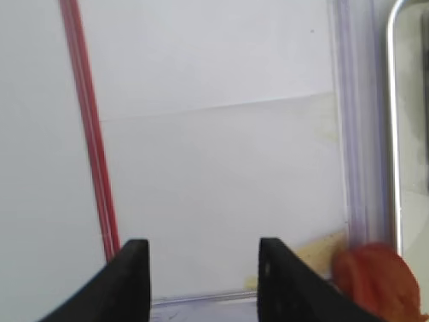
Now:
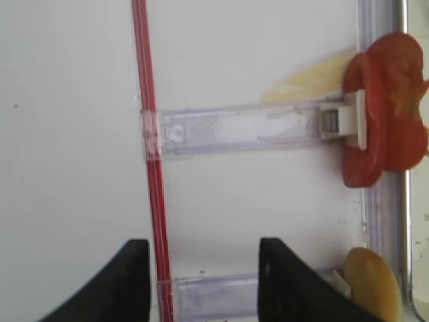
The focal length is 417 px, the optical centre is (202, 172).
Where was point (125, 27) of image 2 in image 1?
[89, 218]
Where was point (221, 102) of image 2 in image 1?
[198, 290]
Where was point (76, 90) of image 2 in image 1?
[37, 285]
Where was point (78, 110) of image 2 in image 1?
[41, 305]
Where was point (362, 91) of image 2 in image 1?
hidden
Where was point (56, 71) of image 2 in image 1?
[14, 266]
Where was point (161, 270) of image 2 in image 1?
out of view
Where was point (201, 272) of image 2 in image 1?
out of view
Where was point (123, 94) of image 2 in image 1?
hidden
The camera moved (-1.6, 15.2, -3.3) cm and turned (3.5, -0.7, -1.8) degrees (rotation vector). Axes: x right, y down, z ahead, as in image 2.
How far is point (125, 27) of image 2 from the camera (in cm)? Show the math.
Same point in image 1: (89, 218)
Lens distortion: small
Without the rotation = (89, 218) rotated by (-3.5, 0.7, 1.8) degrees = (92, 240)
Disparity in y = 240 − 27 = 213 px
Pixels from centre = 240 − 172 = 68 px
Depth = (focal length × move down − pixels from centre × move ahead) ÷ disparity = (417 × 15.2 − 68 × (-3.3)) ÷ 213 = (6338.4 − (-224.4)) ÷ 213 = 6562.8 ÷ 213 = 30.8 cm
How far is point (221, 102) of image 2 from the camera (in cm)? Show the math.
Same point in image 1: (198, 290)
Lens distortion: small
Without the rotation = (198, 290) rotated by (-3.5, 0.7, 1.8) degrees = (199, 318)
Disparity in y = 318 − 102 = 216 px
Pixels from centre = 318 − 172 = 146 px
Depth = (focal length × move down − pixels from centre × move ahead) ÷ disparity = (417 × 15.2 − 146 × (-3.3)) ÷ 216 = (6338.4 − (-481.8)) ÷ 216 = 6820.2 ÷ 216 = 31.6 cm
